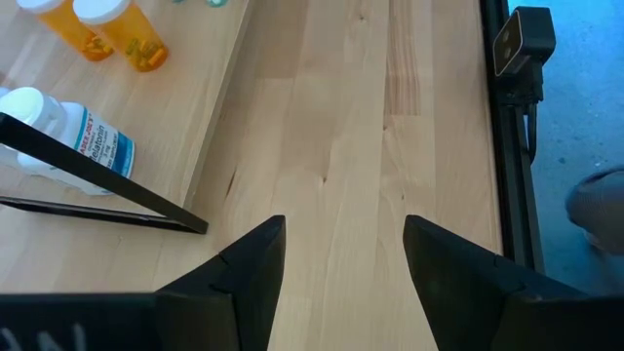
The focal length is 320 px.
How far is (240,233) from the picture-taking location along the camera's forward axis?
0.28 meters

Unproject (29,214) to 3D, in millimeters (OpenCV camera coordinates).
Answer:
(-284, 36, 311)

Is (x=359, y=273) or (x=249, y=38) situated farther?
(x=249, y=38)

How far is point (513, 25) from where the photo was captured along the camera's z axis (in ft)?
0.89

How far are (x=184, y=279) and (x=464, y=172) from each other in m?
0.27

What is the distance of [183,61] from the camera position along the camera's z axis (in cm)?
30.3

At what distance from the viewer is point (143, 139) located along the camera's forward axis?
273 mm

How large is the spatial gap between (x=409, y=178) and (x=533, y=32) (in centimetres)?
15.5

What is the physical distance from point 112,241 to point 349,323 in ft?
0.74

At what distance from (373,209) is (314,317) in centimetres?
10.1

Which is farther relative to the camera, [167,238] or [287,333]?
[167,238]

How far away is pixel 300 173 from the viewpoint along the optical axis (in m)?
0.29

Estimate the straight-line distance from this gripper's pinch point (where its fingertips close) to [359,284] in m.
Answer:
0.16

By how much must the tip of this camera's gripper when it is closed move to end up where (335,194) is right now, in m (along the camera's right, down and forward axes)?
(0.009, -0.005, 0.173)

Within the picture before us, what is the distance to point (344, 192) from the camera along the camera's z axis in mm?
282

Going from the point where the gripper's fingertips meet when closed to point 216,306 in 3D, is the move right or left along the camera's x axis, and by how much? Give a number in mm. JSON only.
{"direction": "left", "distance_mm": 27}

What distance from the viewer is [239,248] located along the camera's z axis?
80mm

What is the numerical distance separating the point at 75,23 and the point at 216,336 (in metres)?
0.34

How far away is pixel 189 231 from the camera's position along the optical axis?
282 millimetres

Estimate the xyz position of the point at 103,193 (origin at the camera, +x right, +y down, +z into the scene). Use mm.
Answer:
(-171, 12, 253)

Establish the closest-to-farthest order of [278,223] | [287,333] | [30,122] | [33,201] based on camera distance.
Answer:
[278,223] < [30,122] < [287,333] < [33,201]

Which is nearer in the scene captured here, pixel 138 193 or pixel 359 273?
pixel 138 193

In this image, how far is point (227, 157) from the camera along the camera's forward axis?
31.0 cm

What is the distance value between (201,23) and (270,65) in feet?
0.26

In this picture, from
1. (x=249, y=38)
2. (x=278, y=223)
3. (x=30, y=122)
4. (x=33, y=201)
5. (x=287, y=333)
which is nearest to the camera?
(x=278, y=223)

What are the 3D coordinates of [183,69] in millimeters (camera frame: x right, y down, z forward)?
(-125, -104, 299)

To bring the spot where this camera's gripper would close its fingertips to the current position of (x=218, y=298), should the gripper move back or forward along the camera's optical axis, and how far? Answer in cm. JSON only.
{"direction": "back", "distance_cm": 5.4}
